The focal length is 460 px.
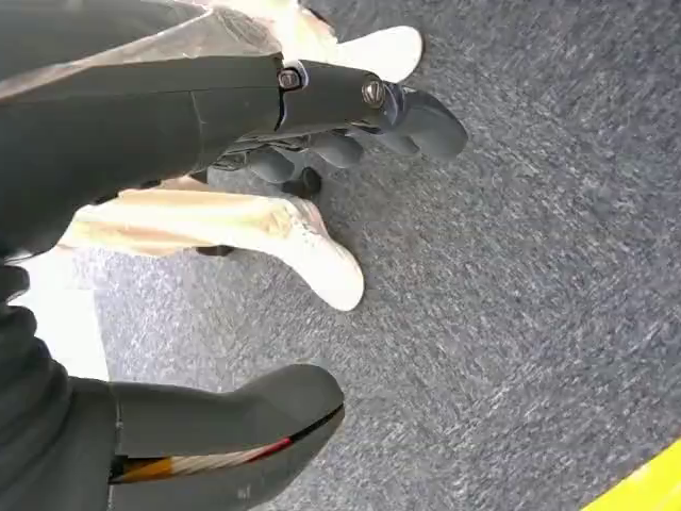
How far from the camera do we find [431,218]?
0.70 m

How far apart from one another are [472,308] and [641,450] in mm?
248

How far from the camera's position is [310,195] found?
0.88 m

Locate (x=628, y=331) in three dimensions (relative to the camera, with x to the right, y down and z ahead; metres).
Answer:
(0.321, 0.085, 0.501)

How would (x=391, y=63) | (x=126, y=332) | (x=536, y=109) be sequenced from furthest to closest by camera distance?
(x=126, y=332) > (x=391, y=63) > (x=536, y=109)

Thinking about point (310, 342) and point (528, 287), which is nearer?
point (528, 287)

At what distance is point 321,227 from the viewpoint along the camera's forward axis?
83.1cm

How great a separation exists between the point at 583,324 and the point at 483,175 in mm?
242

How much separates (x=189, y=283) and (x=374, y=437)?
2.151 feet

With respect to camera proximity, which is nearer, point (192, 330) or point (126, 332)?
point (192, 330)

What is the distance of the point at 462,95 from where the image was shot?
0.69m

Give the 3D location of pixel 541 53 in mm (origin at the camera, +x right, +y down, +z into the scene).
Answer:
(272, -273, 611)

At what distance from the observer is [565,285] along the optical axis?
55.4 centimetres

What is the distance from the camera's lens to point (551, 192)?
0.58m

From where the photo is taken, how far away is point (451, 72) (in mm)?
706

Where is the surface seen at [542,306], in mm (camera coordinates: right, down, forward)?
(254, 64, 570)

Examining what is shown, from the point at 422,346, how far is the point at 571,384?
0.21 meters

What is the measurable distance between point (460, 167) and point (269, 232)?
0.30m

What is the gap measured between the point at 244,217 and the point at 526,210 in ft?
1.28

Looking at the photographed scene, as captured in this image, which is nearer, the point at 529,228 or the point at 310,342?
the point at 529,228

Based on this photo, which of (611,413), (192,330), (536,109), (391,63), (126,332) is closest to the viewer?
(611,413)

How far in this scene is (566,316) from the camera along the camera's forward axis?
1.800 ft

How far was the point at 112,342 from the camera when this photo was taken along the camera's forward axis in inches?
56.27
